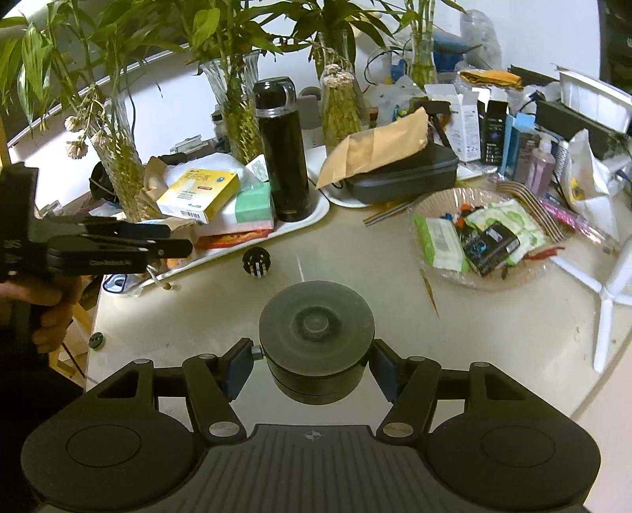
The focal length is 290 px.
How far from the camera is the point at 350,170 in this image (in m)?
0.44

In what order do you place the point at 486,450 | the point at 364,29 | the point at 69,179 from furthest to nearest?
the point at 69,179
the point at 364,29
the point at 486,450

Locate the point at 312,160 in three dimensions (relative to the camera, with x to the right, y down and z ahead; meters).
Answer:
(-0.001, -0.264, 0.653)

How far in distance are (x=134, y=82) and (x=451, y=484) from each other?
116.6 centimetres

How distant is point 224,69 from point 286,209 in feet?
0.91

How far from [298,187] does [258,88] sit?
0.568 feet

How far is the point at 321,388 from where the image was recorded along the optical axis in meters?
0.12

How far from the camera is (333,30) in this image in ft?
1.44

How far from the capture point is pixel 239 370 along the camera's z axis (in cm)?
11.5

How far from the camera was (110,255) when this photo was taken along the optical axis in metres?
0.18

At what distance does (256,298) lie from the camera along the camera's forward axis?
391 millimetres

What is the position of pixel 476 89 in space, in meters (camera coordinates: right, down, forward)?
(0.375, -0.422, 0.504)

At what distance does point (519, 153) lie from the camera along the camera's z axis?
0.46m

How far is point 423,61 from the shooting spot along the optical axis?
542mm

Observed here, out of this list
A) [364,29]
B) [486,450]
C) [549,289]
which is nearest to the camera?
[486,450]

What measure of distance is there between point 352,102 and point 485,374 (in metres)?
0.61

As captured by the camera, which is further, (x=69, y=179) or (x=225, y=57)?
(x=69, y=179)

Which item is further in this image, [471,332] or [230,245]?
[230,245]

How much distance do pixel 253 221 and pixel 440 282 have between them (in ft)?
0.97

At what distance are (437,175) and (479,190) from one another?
9.2cm

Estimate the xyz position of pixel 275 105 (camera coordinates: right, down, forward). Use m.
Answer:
(-0.052, -0.233, 0.360)

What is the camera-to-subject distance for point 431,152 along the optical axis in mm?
458

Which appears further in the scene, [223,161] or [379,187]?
[223,161]
